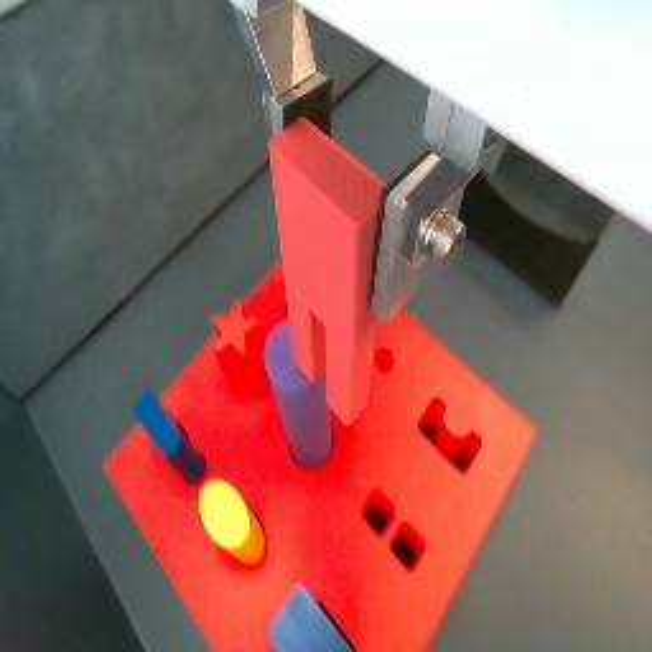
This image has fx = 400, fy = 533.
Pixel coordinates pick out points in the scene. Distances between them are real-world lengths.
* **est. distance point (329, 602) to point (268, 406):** 11.4 centimeters.
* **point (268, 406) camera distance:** 31.2 centimeters.
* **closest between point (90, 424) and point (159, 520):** Point (159, 520).
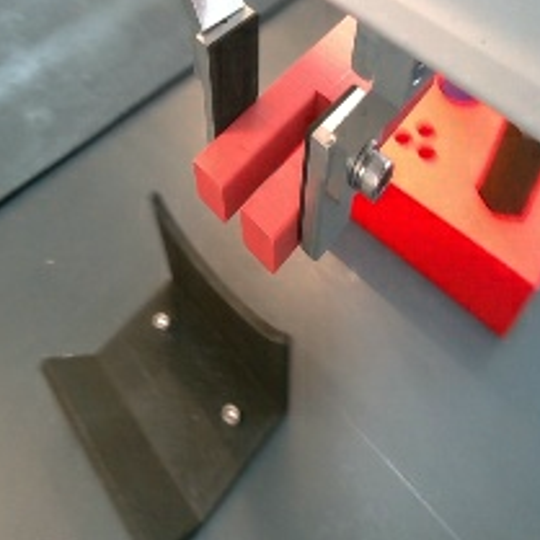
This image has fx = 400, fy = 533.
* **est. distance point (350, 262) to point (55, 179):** 28.2 centimeters.
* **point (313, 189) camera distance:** 12.1 centimeters.
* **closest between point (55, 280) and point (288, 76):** Point (288, 76).
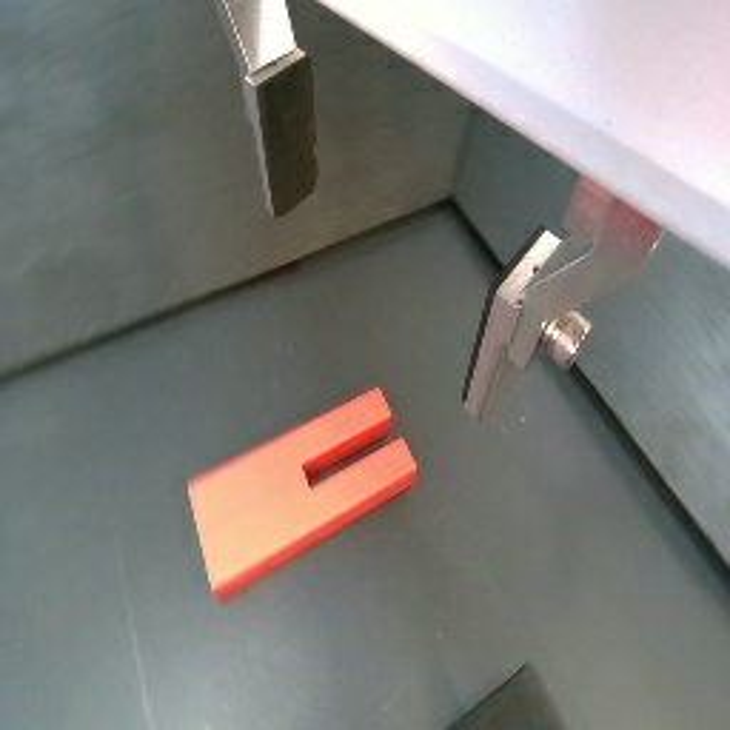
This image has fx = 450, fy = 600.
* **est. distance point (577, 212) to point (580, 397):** 19.3 centimeters.
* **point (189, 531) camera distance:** 20.8 centimeters.
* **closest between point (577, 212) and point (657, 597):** Point (577, 212).
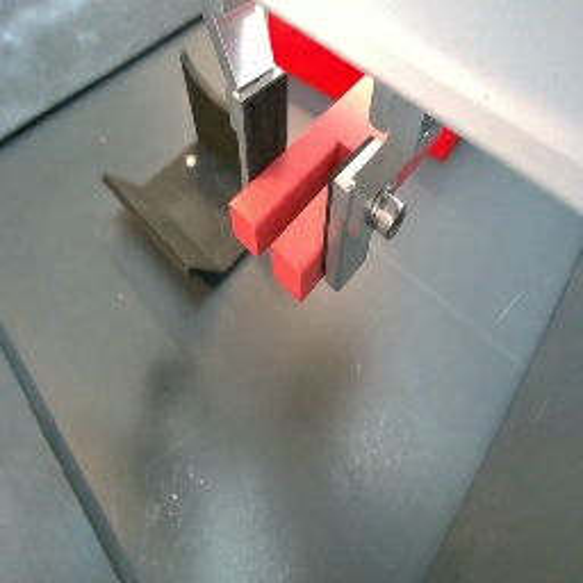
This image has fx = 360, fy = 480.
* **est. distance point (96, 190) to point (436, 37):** 36.1 centimeters.
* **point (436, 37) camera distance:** 6.3 centimeters.
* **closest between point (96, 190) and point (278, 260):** Point (278, 260).
